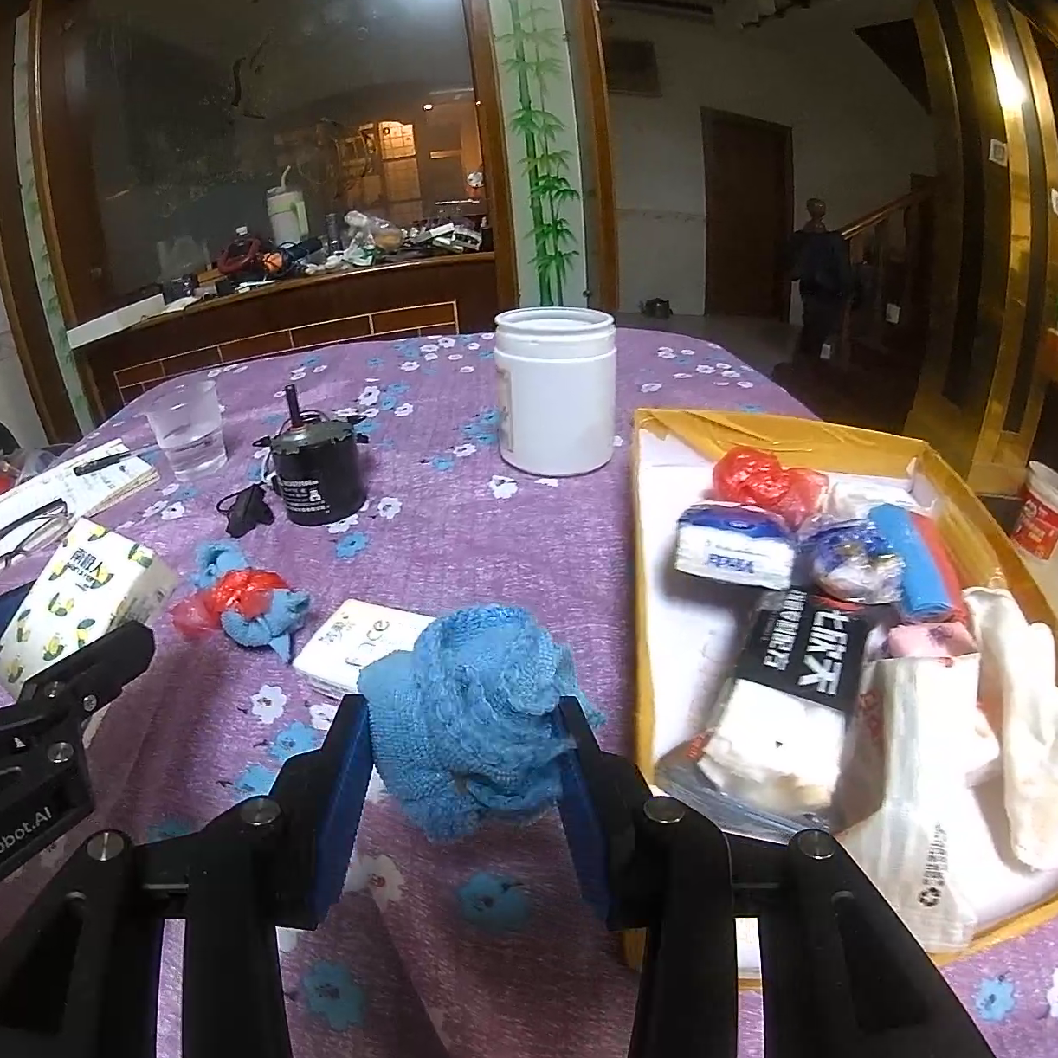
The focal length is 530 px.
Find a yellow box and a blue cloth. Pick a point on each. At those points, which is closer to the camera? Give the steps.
Yellow box: pixel (646, 670), depth: about 16.4 cm
Blue cloth: pixel (477, 713), depth: about 10.5 cm
Compare the depths: 10.5 < 16.4
Closer to the camera: blue cloth
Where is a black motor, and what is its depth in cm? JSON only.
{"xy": [317, 475], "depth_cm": 32.3}
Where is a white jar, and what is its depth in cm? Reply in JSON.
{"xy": [555, 393], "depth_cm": 32.5}
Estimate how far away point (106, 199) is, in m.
1.048
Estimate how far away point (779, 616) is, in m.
0.174
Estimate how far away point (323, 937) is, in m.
0.139
